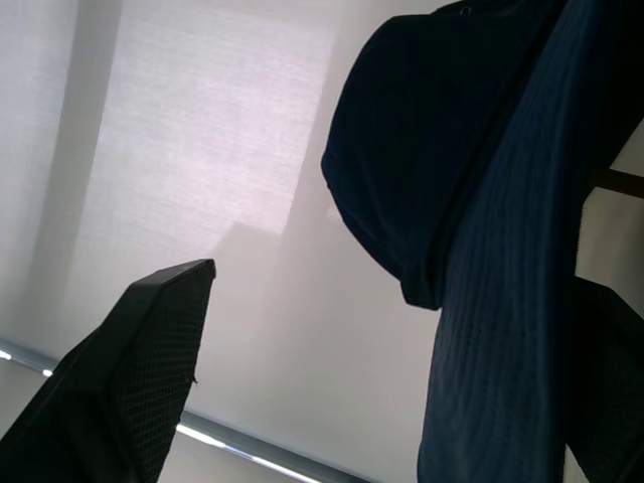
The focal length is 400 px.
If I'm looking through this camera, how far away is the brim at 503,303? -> 2.9 in.
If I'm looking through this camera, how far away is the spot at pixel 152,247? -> 28.3 in.
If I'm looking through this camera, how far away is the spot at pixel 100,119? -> 26.6 in.
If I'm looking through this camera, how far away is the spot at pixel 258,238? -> 26.5 in.
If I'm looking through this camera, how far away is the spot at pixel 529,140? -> 2.8 in.
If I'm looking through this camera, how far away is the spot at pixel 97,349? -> 2.6 in.
